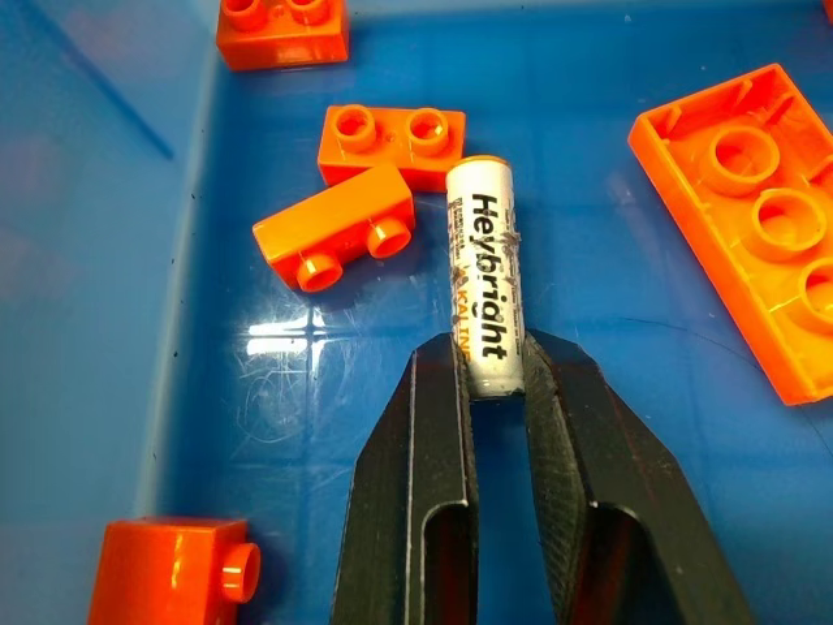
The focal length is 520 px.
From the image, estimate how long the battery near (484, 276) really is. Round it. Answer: 5 cm
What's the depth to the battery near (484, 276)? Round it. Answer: 10 cm
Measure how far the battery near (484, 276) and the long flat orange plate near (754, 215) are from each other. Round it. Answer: 6 cm
